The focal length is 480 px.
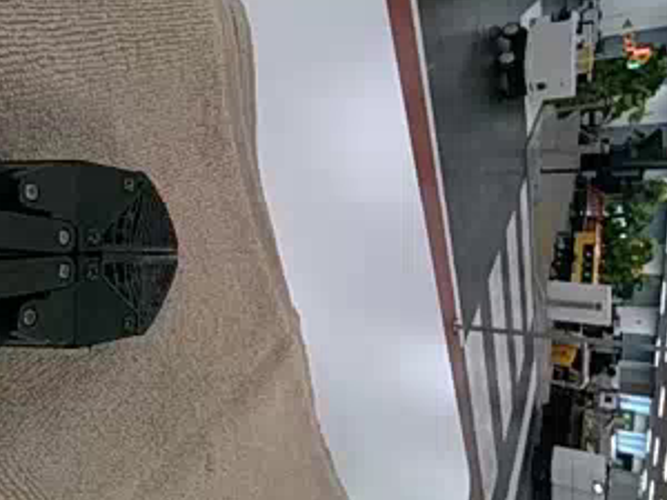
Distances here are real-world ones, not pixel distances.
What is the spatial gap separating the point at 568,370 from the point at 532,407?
5.421 feet

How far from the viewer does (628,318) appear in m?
10.446

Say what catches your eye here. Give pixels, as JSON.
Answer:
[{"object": "towel", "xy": [234, 398]}]

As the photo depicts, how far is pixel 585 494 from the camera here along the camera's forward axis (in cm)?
681.1

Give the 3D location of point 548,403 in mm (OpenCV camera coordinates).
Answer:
(3589, 2568, 7956)

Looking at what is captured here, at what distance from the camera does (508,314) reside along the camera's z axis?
5329 mm

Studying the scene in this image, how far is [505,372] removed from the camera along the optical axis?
5220 mm

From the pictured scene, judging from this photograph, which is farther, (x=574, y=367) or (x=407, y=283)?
(x=574, y=367)

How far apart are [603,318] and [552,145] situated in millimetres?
2768

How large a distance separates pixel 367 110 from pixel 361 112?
13mm

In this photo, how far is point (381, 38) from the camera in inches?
16.70

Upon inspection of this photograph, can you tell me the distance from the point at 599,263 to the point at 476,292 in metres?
5.828

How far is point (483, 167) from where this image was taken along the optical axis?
14.123 feet

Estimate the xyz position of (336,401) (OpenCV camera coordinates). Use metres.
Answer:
(0.003, 0.121, 0.385)

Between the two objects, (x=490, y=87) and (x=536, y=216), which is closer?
(x=490, y=87)

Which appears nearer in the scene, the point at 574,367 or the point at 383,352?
the point at 383,352

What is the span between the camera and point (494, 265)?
15.588ft

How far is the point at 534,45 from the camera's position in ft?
14.611
